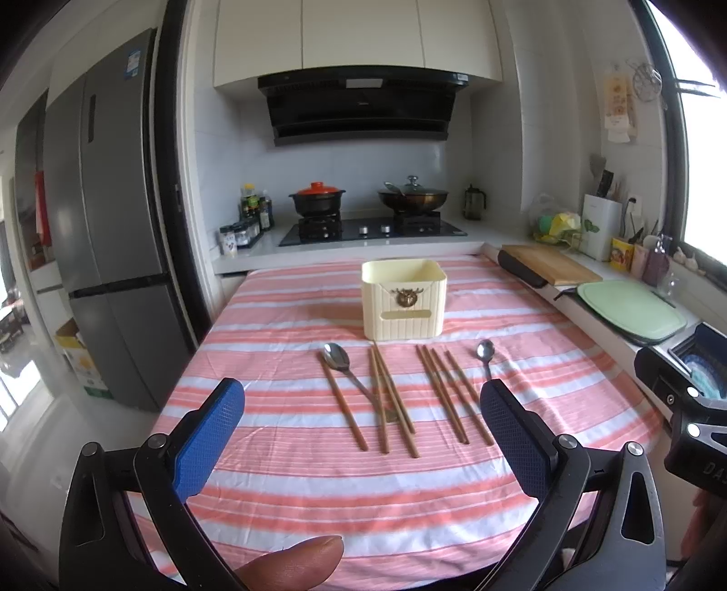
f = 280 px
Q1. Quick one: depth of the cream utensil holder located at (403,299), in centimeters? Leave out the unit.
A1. 50.7

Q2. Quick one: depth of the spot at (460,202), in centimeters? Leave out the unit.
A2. 145.5

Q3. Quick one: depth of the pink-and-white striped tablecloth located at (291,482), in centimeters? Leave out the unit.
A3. 28.0

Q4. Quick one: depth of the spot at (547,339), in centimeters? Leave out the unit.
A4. 50.0

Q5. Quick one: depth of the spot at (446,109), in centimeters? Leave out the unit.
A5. 108.3

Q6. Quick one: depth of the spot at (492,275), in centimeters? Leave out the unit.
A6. 81.8

